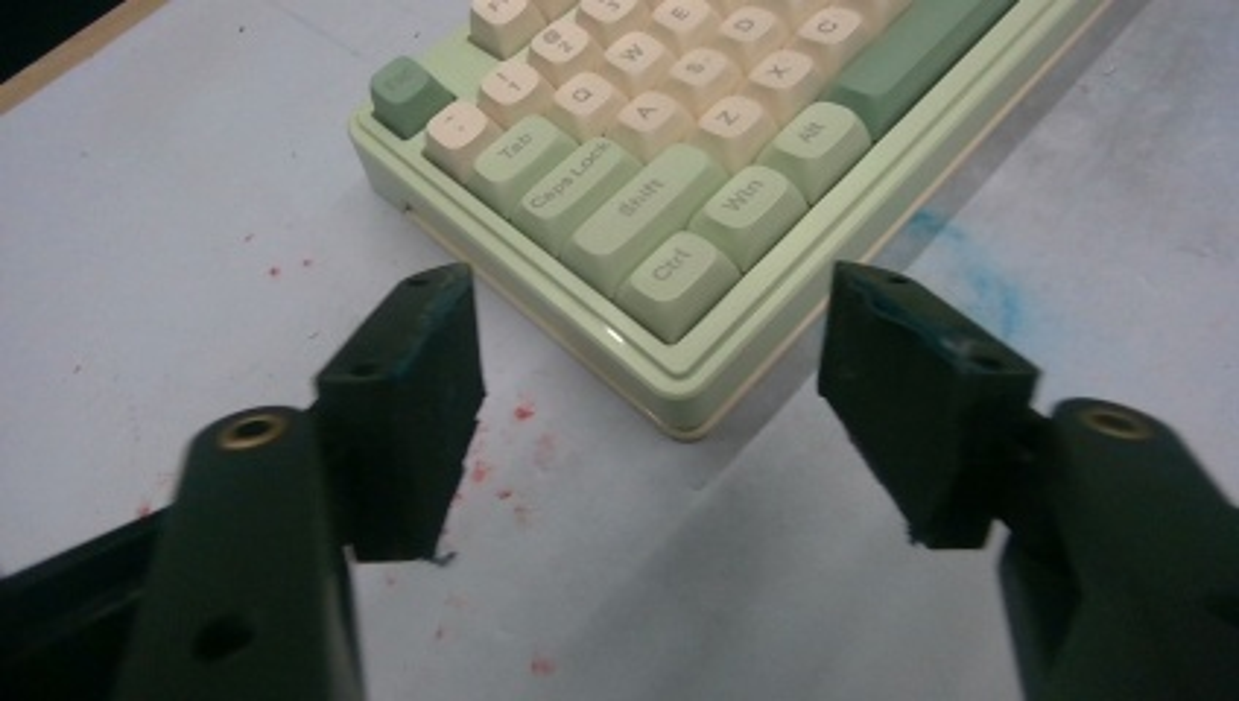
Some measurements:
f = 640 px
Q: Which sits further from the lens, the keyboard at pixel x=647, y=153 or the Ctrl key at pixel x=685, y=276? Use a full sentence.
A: When the Ctrl key at pixel x=685, y=276 and the keyboard at pixel x=647, y=153 are compared by camera distance, the farther is the keyboard.
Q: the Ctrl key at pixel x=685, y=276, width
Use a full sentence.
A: In reality, the Ctrl key at pixel x=685, y=276 is 0.022m wide.
